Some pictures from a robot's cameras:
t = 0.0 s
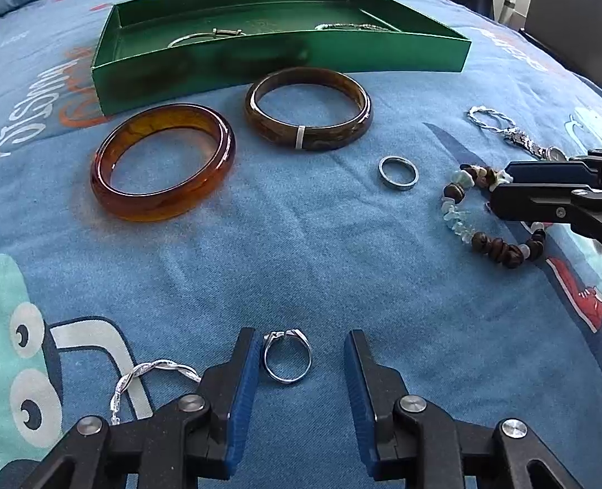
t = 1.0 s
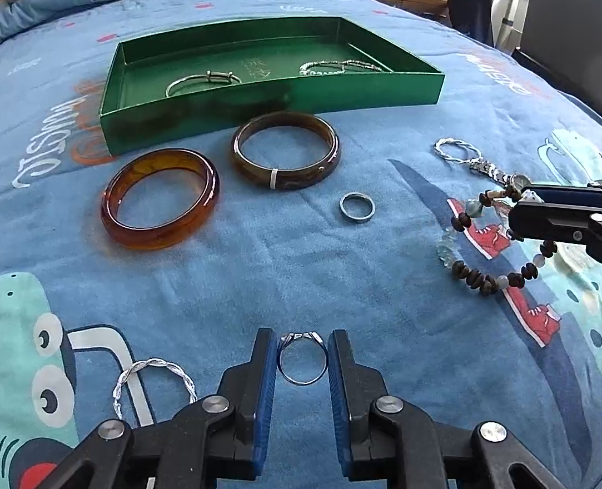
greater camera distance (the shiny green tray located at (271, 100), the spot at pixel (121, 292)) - the shiny green tray located at (271, 100)
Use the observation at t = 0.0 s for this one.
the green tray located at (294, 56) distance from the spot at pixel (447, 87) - 0.125 meters
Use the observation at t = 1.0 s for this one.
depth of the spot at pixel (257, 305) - 0.161 meters
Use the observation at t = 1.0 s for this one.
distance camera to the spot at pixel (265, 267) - 0.173 meters
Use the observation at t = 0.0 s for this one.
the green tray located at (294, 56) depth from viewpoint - 0.202 meters
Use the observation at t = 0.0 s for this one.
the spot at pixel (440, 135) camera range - 0.188 meters
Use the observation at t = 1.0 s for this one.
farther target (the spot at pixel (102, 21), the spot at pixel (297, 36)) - the spot at pixel (102, 21)
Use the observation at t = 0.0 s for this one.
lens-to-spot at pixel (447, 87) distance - 0.234 meters
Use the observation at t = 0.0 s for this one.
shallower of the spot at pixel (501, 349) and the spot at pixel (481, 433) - the spot at pixel (481, 433)
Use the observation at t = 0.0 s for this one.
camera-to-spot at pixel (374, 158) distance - 0.171 meters
